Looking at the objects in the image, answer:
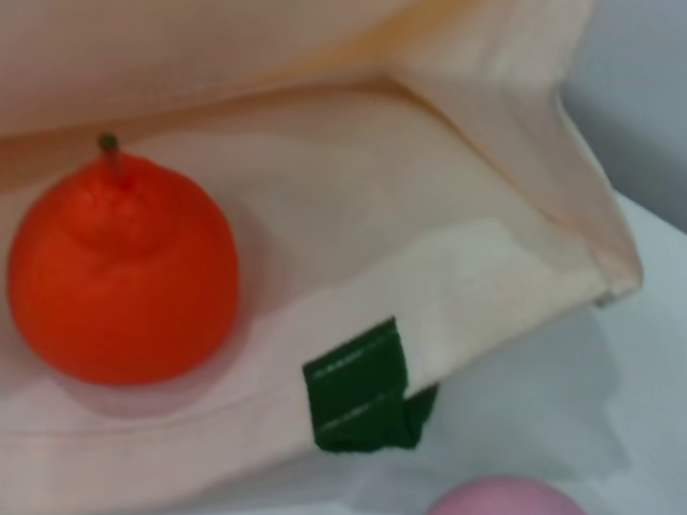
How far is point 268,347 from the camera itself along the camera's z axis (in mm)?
285

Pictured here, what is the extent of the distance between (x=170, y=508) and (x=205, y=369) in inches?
2.12

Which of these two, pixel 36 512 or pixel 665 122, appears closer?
pixel 36 512

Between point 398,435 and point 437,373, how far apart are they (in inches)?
1.02

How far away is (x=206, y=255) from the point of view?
0.877 ft

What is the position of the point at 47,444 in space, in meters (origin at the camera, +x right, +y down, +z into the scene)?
(-0.110, 0.070, 0.261)

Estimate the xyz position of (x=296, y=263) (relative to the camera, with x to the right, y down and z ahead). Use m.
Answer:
(-0.021, 0.003, 0.305)

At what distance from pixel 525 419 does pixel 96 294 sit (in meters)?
0.177

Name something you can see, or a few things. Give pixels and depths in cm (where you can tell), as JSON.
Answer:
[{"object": "handbag", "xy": [465, 200]}, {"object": "peach", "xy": [504, 506]}, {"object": "orange", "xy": [122, 282], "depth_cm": 25.1}]

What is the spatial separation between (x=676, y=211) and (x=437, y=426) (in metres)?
0.217

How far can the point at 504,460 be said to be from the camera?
0.279 m

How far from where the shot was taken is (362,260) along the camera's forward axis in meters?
0.302

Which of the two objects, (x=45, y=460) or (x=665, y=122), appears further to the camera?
(x=665, y=122)

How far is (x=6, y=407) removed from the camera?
0.268m

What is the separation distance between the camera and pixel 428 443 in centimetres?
28.2

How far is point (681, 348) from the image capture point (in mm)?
311

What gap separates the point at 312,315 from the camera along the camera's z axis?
0.290 meters
